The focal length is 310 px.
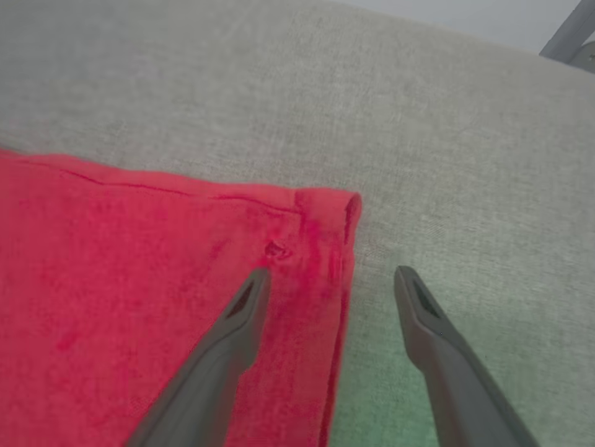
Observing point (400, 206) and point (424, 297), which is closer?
point (424, 297)

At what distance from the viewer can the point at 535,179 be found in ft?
0.500

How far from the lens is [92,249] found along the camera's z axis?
12.6 centimetres

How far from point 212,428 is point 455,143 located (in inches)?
6.47

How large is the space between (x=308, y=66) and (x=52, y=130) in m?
0.136

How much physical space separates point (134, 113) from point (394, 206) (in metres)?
0.138

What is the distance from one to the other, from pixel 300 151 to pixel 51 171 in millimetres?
110

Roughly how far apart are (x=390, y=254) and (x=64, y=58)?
0.669 ft

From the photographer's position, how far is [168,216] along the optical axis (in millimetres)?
127

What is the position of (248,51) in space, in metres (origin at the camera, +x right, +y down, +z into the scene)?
(-0.028, -0.099, 0.178)

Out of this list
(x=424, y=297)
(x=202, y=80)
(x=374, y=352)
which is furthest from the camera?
(x=202, y=80)

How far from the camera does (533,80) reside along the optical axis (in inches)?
6.97

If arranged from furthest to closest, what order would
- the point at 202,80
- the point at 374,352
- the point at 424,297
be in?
the point at 202,80, the point at 374,352, the point at 424,297

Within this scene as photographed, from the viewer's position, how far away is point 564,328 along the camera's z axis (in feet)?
0.414

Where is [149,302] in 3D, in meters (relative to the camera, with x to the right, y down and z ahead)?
(-0.054, 0.029, 0.117)

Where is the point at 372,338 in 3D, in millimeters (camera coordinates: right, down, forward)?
(31, 47, 124)

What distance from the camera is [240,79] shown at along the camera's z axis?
0.555 feet

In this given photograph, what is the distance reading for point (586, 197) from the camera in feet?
0.486

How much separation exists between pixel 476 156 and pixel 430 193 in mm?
38

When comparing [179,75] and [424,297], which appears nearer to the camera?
[424,297]

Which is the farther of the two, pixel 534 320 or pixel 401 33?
pixel 401 33

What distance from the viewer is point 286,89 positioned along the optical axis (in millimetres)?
168

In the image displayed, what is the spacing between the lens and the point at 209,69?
17.1cm
